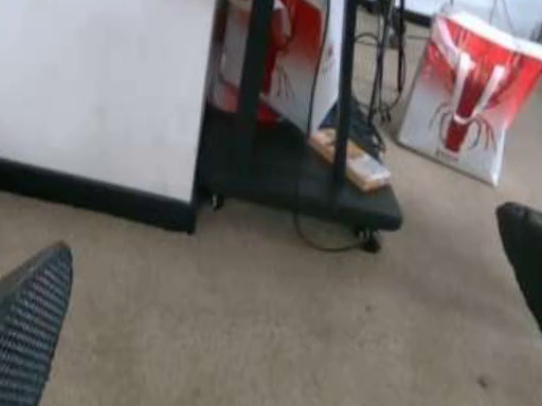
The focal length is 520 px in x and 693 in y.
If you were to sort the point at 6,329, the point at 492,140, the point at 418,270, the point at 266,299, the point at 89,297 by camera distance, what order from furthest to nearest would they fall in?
the point at 492,140
the point at 418,270
the point at 266,299
the point at 89,297
the point at 6,329

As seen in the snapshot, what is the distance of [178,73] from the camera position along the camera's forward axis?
0.846 meters

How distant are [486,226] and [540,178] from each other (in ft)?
1.536

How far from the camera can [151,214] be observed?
931 millimetres

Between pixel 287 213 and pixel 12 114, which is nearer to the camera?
pixel 12 114

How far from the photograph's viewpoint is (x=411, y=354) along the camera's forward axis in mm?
876

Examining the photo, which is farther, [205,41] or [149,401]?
[205,41]

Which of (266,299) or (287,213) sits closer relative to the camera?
(266,299)

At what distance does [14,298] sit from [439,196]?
4.418 feet

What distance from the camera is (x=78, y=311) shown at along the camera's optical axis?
0.747 metres

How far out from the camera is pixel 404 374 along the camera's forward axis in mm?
834

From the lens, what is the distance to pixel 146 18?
2.650ft

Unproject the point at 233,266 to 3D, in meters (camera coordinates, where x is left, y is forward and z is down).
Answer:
(0.066, 0.916, 0.086)

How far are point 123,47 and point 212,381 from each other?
42.2cm

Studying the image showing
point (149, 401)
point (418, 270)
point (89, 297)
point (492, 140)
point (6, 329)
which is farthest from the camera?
point (492, 140)

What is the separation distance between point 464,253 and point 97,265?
0.788m

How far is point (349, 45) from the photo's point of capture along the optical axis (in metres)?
0.970

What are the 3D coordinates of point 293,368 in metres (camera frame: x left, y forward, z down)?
(-0.034, 0.781, 0.188)

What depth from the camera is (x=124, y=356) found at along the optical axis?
0.710 metres

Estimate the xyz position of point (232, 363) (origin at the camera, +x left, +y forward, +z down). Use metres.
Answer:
(0.056, 0.754, 0.177)

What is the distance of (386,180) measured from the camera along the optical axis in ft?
3.636

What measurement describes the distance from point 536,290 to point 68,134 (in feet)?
2.858

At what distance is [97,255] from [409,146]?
3.253 feet
